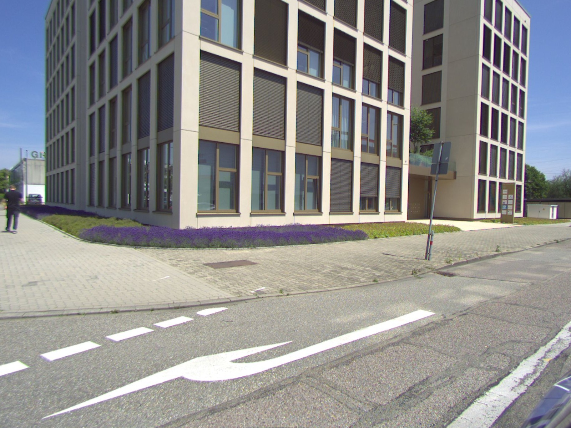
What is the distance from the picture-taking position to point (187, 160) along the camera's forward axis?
1417 cm

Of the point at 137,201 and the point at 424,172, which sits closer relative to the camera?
the point at 137,201

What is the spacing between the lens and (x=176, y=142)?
1427 centimetres

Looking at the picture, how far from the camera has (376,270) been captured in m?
9.03

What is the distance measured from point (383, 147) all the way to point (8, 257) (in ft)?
66.0

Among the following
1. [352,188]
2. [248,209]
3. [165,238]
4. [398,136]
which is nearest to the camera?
[165,238]

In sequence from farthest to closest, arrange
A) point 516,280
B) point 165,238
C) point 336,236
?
point 336,236 > point 165,238 > point 516,280

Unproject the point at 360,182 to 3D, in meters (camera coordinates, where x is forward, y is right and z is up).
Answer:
(21.63, 4.61, 1.84)

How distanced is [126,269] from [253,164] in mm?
9899

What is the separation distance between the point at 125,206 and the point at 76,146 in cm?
1368

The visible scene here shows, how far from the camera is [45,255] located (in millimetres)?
9011

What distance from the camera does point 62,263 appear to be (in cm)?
818

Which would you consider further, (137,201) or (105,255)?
(137,201)

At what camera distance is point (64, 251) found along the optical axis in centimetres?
962

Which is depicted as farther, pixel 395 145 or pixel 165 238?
pixel 395 145

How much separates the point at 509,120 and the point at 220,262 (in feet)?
132

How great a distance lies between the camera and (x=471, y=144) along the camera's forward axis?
33.1 m

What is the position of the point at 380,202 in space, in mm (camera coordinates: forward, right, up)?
(22921, 6125, 736)

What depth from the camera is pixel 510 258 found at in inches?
470

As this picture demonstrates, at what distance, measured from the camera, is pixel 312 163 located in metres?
19.6

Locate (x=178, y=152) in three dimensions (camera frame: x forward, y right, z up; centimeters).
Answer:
(1413, -431, 236)

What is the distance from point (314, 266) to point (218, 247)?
341 cm

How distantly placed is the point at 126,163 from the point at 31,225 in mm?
5665
